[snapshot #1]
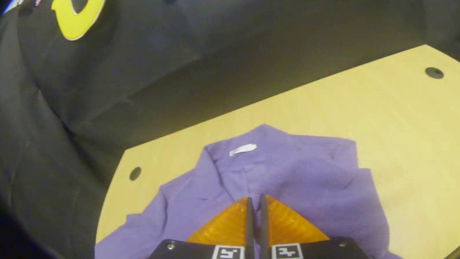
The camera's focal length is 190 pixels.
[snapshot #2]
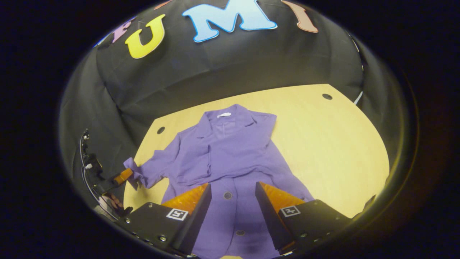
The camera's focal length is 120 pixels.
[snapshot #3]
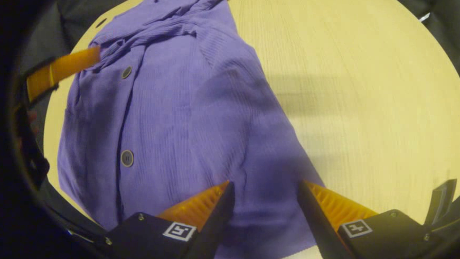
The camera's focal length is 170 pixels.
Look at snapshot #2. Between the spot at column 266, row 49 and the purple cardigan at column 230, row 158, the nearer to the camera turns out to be the purple cardigan at column 230, row 158.
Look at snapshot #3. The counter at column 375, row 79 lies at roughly 14.2 cm from the camera.
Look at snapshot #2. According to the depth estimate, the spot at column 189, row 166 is 31.4 cm from the camera.
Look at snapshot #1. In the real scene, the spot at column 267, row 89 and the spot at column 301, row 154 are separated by 25.1 cm, point to point.
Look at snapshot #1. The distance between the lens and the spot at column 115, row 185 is 50.5 cm.
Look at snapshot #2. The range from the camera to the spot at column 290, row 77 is 47.4 cm.
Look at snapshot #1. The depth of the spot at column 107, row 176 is 76.5 cm.
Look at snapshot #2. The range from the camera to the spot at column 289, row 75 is 46.9 cm.
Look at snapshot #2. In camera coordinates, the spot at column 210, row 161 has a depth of 31.8 cm.
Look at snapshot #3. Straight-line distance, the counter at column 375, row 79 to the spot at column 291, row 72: 11.3 cm.
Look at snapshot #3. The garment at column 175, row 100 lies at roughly 18.0 cm from the camera.
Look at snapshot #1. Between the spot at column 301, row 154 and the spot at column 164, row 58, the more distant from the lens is the spot at column 164, row 58.
